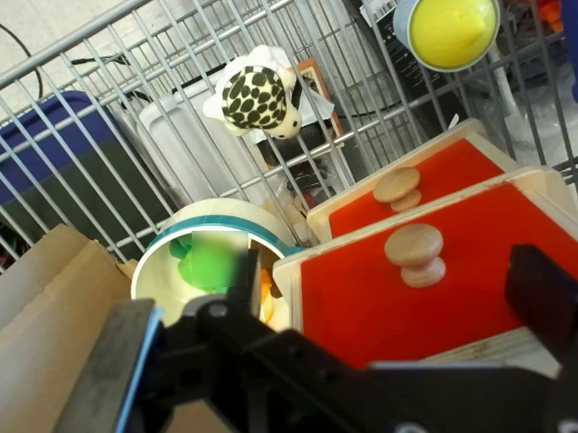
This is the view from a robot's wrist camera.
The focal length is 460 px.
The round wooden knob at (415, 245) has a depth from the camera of 19 centimetres.
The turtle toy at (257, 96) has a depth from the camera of 30 centimetres.
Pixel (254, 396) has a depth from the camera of 10 centimetres.
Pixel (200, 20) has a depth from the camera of 90 centimetres.
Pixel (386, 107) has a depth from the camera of 101 centimetres.
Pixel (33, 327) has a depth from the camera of 32 centimetres.
